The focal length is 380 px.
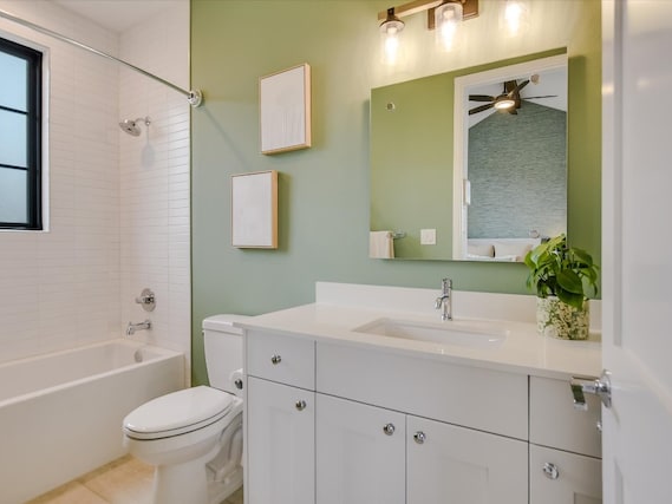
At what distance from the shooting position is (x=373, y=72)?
5.40 ft

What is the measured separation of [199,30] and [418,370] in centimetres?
225

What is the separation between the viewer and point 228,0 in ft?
6.80

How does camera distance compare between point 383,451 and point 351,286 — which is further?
point 351,286

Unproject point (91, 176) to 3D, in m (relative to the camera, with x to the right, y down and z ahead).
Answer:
(-1.61, -0.50, 2.48)

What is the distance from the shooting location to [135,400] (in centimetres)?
208

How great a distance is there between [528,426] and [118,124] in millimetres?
2801

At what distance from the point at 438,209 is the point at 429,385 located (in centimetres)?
73

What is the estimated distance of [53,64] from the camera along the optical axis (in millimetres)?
2290

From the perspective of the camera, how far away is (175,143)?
2.34 m

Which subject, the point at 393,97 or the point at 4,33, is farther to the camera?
the point at 4,33

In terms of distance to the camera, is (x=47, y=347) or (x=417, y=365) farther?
(x=47, y=347)

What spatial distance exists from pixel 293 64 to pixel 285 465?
1.76m

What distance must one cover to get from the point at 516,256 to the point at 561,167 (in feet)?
1.10

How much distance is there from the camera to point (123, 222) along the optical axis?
2.63 meters

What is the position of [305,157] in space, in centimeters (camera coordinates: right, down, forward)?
(-15, -46, 184)

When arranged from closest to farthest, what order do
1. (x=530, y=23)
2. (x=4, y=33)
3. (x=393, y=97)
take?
(x=530, y=23), (x=393, y=97), (x=4, y=33)

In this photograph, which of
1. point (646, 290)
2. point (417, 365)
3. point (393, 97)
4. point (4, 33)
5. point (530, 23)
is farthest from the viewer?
point (4, 33)

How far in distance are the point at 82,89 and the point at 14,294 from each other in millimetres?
1331

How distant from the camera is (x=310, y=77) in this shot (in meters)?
1.79

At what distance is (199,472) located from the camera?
61.9 inches

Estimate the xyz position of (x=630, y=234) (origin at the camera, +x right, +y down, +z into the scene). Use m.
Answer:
(0.44, -0.03, 0.56)

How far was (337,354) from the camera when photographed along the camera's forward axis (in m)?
1.16
